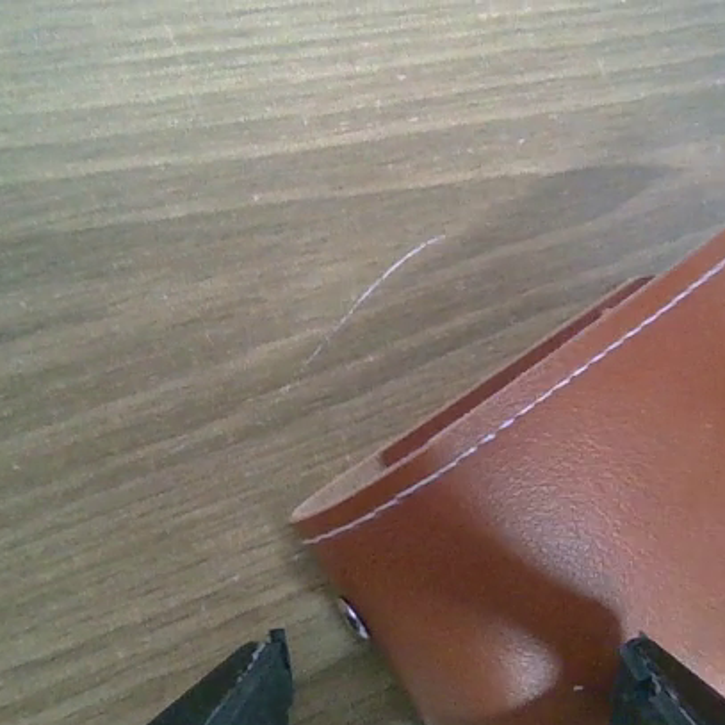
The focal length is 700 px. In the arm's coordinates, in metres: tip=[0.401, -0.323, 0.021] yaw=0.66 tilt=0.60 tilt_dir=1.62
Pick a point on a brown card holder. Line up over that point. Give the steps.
Brown card holder: pixel (581, 506)
Spot straight below the gripper: (444, 685)
Gap right in the picture ≈ 0.016 m
Gap up in the picture ≈ 0.024 m
Picture right, in the arm's axes = (cos(yaw), sin(yaw)) = (cos(0.66), sin(0.66)) = (0.790, 0.613)
Picture up, in the arm's axes = (-sin(yaw), cos(yaw)) = (-0.613, 0.790)
Move = gap right × picture right + gap up × picture up = 0.016 × (0.790, 0.613) + 0.024 × (-0.613, 0.790) = (-0.002, 0.029) m
Target = tip + move = (0.401, -0.323) + (-0.002, 0.029) = (0.399, -0.294) m
Length of the move = √((-0.002)² + 0.029²) = 0.029 m
Lined up to begin with (within 0.02 m)? 0.029 ≥ 0.02, so no
